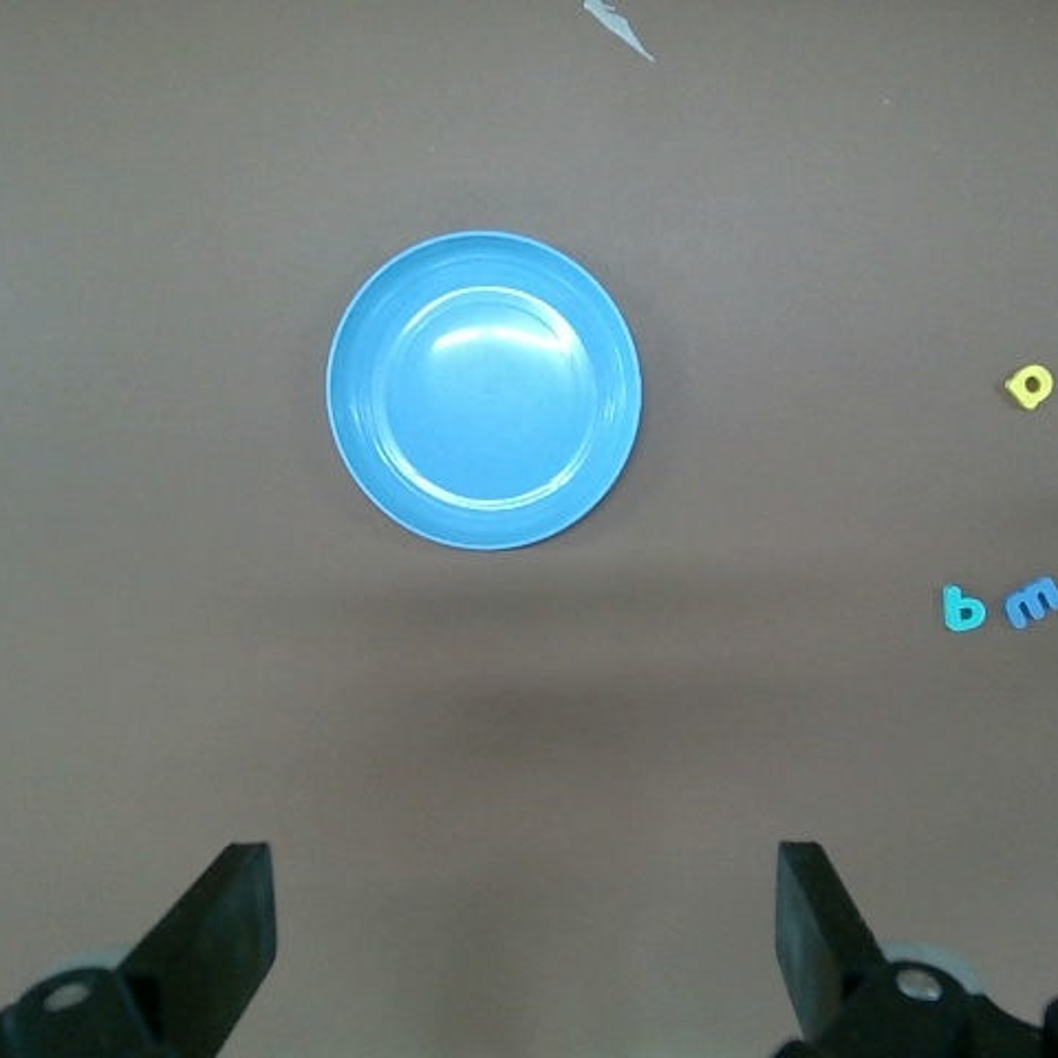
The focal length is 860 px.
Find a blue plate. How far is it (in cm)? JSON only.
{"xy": [483, 391], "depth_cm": 55.3}
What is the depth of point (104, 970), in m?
0.109
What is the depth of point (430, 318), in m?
0.545
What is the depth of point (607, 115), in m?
0.532
